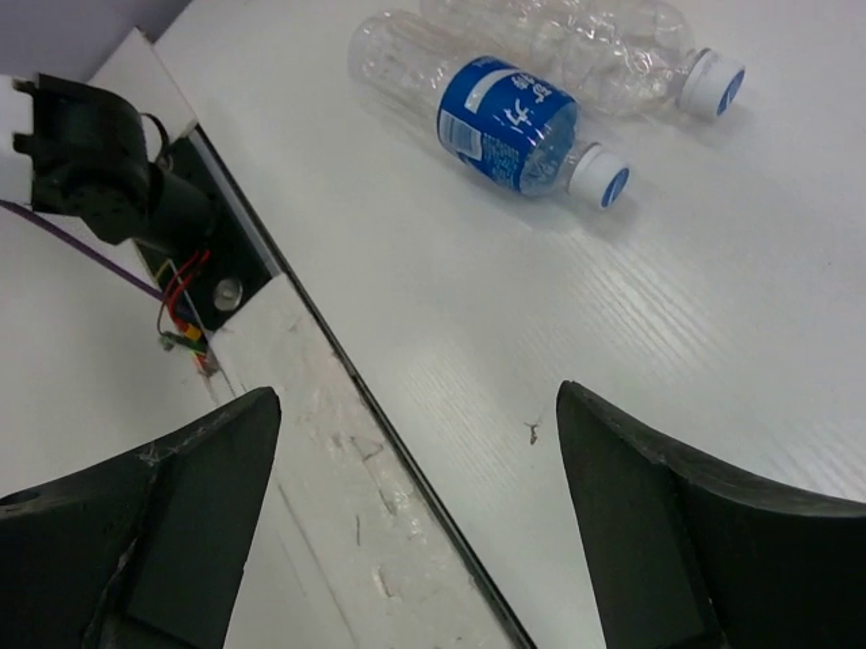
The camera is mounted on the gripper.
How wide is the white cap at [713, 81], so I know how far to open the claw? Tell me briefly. I'd say 0.029 m.
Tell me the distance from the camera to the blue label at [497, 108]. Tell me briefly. Estimated at 0.298 m.
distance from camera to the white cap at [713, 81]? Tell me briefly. It's roughly 0.278 m from the lens.
